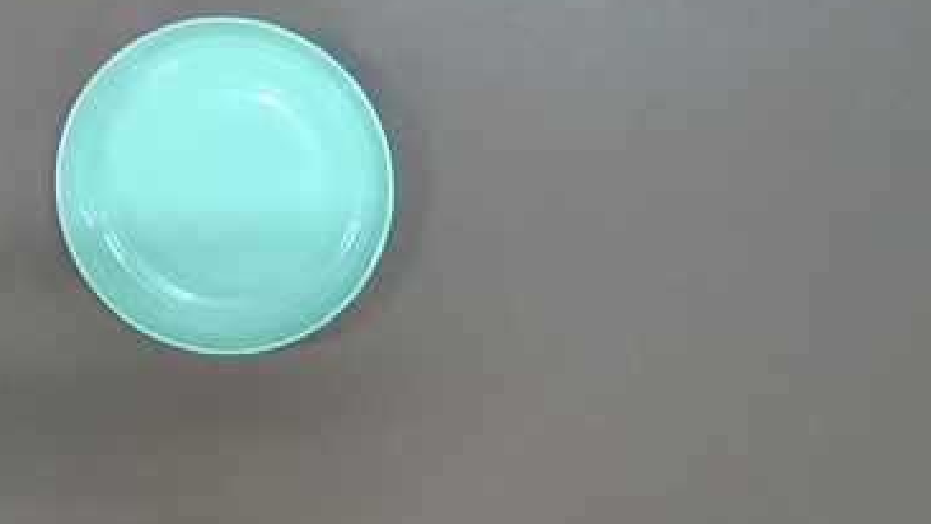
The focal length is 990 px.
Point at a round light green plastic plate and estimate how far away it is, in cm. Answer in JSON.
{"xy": [225, 156], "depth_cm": 59.3}
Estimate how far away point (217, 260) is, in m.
0.60
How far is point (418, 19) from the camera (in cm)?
58.0
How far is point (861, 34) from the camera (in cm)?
57.5
